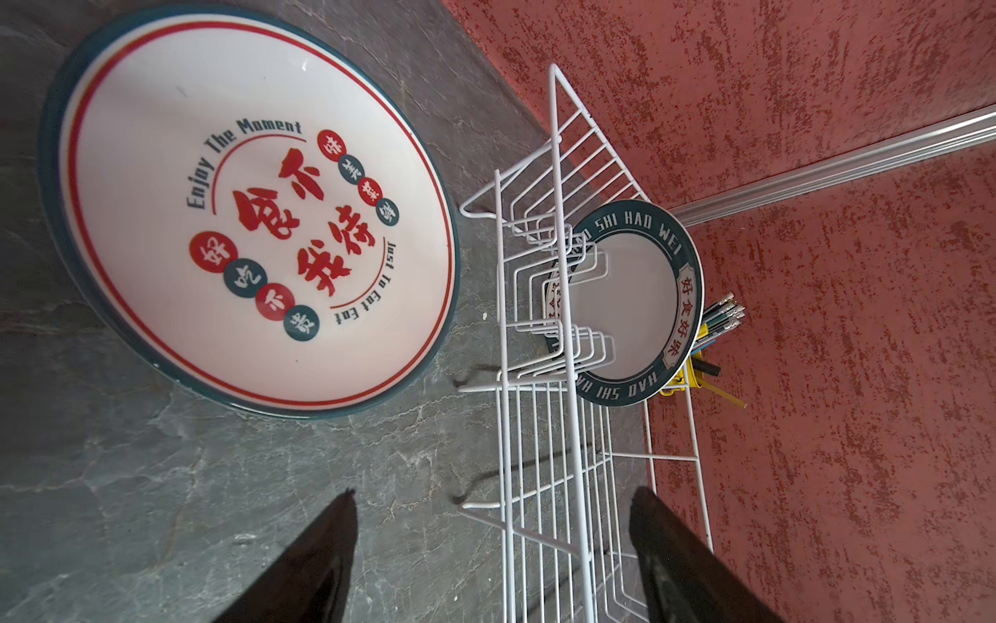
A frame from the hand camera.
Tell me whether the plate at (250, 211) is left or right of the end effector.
My answer: left.

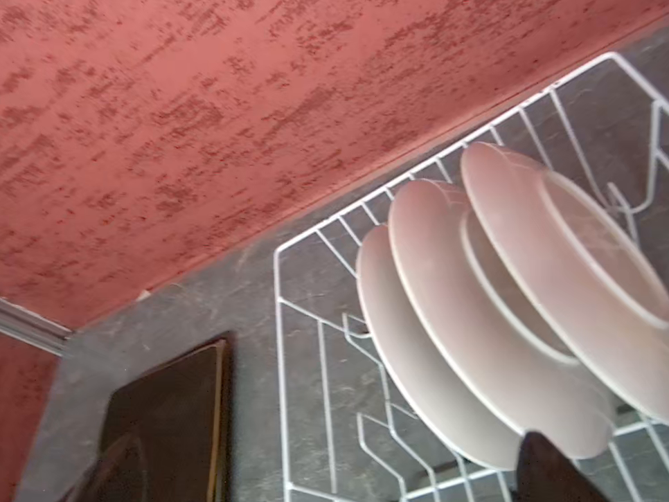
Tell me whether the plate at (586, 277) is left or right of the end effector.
My answer: right.

